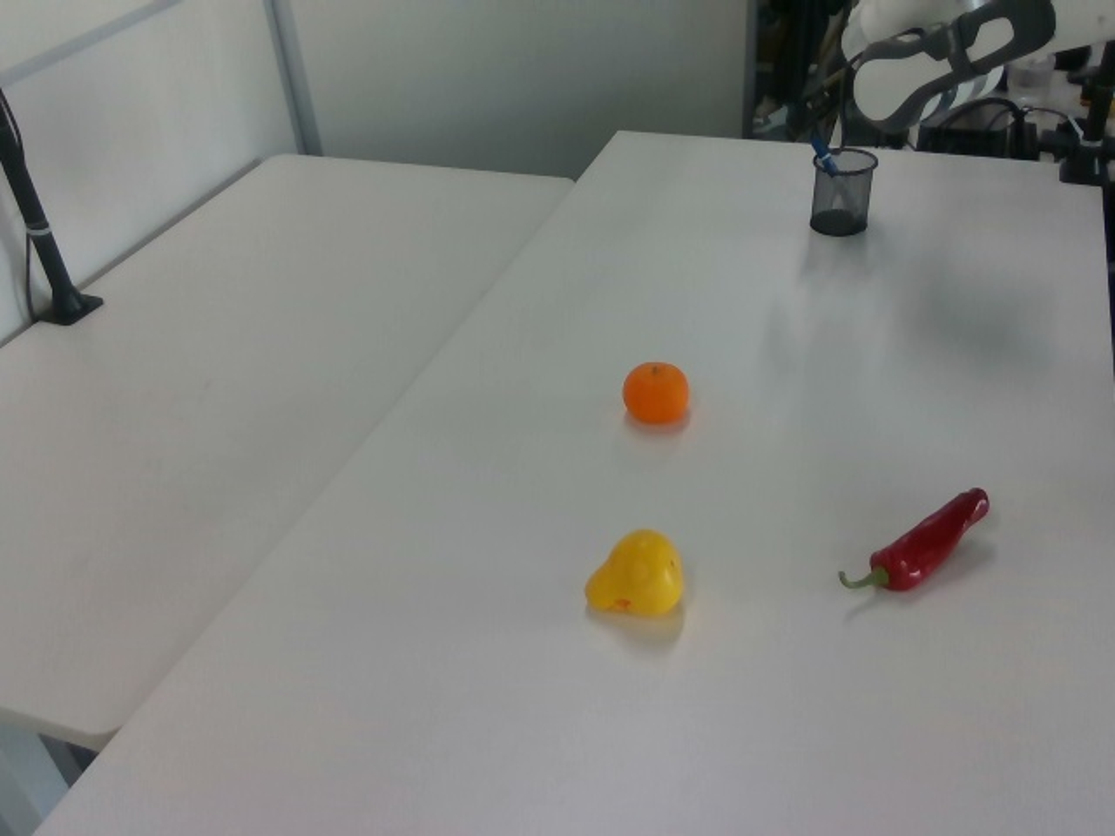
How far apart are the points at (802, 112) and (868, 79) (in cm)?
21.9
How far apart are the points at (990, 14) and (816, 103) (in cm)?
35.0
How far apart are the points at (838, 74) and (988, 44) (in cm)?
30.9
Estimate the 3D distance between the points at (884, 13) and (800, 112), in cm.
19.0
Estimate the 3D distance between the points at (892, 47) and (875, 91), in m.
0.048
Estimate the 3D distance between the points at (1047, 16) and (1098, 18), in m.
0.044
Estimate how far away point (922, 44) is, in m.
1.115
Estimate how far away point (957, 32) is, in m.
1.078
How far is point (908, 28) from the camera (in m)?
1.222
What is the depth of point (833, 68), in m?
1.354
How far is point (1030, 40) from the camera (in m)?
1.025
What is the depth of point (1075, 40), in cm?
102.0
